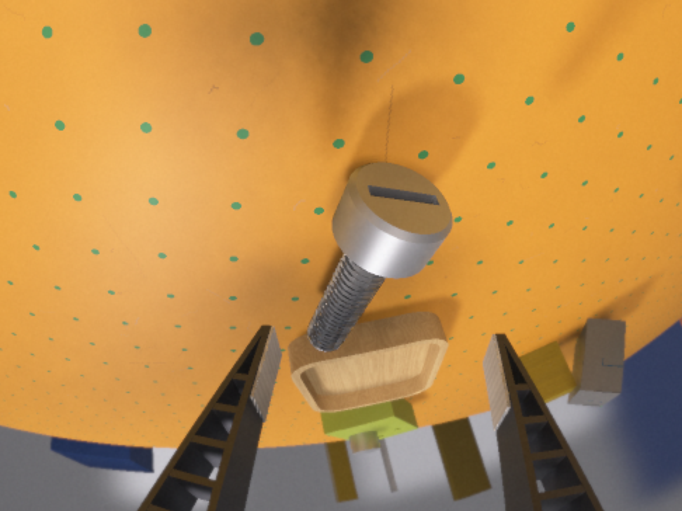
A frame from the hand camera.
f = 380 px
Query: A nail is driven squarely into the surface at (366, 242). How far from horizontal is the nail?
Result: ~46°.
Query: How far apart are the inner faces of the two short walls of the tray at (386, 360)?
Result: ~11.9 cm.
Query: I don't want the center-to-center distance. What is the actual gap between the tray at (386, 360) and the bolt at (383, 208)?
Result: ~2.9 cm.
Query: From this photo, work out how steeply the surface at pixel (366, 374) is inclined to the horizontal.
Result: ~0°.
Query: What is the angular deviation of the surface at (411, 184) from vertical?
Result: ~1°.
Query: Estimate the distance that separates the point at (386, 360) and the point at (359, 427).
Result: ~11.1 cm.
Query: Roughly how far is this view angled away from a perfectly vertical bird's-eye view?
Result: ~53°.
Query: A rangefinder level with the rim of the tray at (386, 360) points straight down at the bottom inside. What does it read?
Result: ~1.4 cm.
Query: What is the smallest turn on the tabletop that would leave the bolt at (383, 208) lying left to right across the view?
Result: ~72°.
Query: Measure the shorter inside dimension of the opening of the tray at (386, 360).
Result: ~9.2 cm.
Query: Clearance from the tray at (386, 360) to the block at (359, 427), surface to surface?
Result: ~1.5 cm.
